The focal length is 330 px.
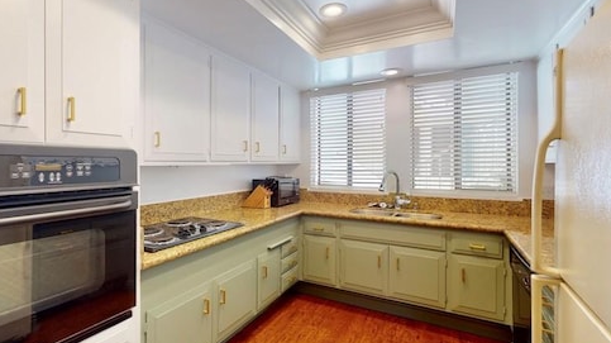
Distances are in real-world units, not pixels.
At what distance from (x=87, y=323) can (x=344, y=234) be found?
220 cm

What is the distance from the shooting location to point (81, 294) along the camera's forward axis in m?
1.13

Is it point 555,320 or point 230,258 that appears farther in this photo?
point 230,258

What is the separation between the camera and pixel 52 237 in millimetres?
1037

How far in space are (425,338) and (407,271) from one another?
489 mm

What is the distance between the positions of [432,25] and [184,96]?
1.77 metres

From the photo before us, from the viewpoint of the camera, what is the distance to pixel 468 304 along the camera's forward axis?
2.65 meters

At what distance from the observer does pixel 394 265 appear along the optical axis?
9.37ft

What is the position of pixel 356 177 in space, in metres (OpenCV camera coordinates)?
(0.53, 0.07, 3.65)

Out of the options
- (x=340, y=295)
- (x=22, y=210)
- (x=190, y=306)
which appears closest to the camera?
(x=22, y=210)

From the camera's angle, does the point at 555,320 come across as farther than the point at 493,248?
No

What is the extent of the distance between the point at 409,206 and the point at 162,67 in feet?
8.39

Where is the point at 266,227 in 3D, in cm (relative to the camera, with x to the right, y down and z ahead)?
(-32, 44, 260)

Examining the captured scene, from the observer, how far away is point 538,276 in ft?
3.10

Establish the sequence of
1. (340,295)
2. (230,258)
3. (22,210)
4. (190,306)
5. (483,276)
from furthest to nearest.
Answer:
(340,295) > (483,276) > (230,258) > (190,306) > (22,210)

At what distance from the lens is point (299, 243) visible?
3.17 m

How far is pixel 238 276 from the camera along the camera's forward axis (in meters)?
2.26

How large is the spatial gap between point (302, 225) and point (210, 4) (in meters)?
2.12

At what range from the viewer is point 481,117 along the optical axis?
3.13 m

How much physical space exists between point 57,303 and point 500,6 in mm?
2488

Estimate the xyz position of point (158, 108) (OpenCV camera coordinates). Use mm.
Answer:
(-902, -387, 1913)

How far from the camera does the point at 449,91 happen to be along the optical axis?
3221 mm
